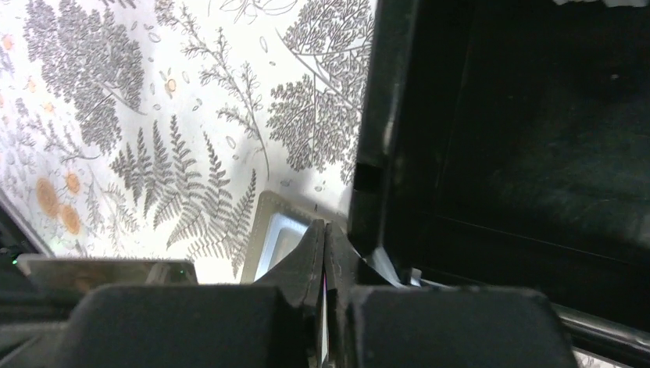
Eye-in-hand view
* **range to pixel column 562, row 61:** 0.117 meters.
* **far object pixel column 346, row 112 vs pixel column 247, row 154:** Pixel column 247, row 154.
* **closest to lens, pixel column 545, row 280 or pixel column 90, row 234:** Pixel column 545, row 280.
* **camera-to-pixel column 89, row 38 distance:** 0.246 meters.
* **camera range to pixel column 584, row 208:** 0.121 meters.
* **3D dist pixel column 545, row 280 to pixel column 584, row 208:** 0.030 meters.
